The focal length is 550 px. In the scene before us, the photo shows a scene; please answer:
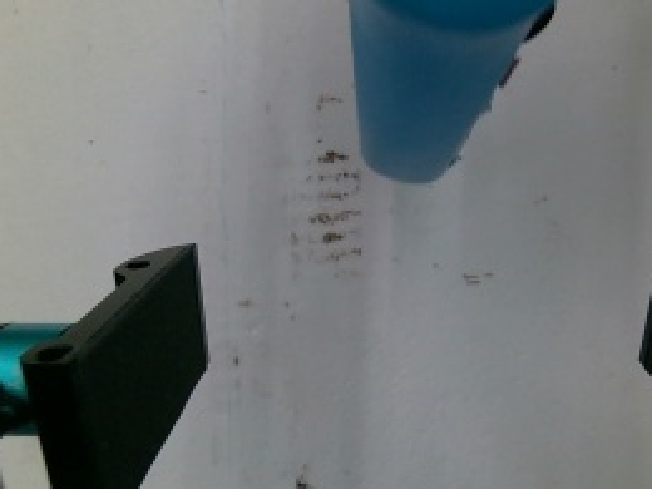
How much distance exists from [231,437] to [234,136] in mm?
169

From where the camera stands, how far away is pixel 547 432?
0.28 meters

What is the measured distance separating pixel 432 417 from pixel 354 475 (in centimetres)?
5.3

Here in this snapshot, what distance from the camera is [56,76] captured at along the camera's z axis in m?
0.34

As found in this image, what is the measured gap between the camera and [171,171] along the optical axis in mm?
323

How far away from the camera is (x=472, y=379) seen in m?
0.29

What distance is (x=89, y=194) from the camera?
32.8 cm

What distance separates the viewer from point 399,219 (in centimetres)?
30.4

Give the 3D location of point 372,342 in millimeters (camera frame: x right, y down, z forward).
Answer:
(26, 54, 298)

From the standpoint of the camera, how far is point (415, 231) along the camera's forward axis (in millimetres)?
302

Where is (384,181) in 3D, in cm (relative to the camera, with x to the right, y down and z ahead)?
(3.4, -3.5, 30.7)

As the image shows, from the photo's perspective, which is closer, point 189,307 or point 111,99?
point 189,307

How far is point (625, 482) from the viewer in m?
0.27

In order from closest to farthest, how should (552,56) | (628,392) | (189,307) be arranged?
(189,307), (628,392), (552,56)

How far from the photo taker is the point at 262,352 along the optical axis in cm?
30.5

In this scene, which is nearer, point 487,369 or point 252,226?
point 487,369

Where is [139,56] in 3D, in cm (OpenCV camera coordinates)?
(-10.9, -11.0, 33.4)

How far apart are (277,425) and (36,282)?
0.16m

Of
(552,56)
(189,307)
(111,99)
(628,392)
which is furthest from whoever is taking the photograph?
(111,99)

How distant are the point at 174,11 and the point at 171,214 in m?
0.12

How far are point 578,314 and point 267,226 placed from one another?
18.0 cm

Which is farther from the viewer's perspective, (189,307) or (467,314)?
(467,314)

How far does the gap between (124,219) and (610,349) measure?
282 millimetres
